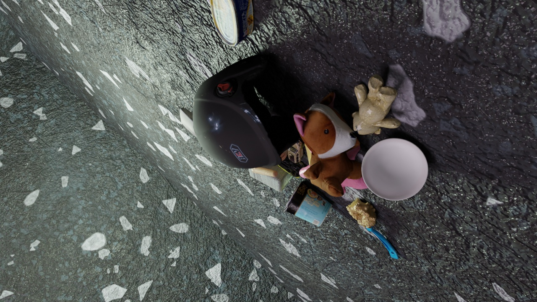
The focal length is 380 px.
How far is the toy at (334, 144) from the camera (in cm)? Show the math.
Edges: (324, 97), (341, 196)
True span parallel to the image plane ~ 20.1 cm
Apparent span = sqrt((341 - 324)**2 + (196 - 97)**2) = 100 px
Distance = focal length * true span / apparent span = 380 * 20.1 / 100 = 76.4 cm
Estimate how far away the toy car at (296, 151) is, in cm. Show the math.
Edges: (298, 140), (298, 162)
True span parallel to the image plane ~ 5.9 cm
Apparent span = 162 - 140 = 22 px
Distance = focal length * true span / apparent span = 380 * 5.9 / 22 = 101.9 cm
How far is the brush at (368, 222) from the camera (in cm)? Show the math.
Edges: (348, 204), (398, 258)
True span parallel to the image plane ~ 20.3 cm
Apparent span = sqrt((398 - 348)**2 + (258 - 204)**2) = 74 px
Distance = focal length * true span / apparent span = 380 * 20.3 / 74 = 104.2 cm
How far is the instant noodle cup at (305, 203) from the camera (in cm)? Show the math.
Edges: (292, 194), (327, 213)
True span parallel to the image plane ~ 12.2 cm
Apparent span = sqrt((327 - 292)**2 + (213 - 194)**2) = 40 px
Distance = focal length * true span / apparent span = 380 * 12.2 / 40 = 115.9 cm
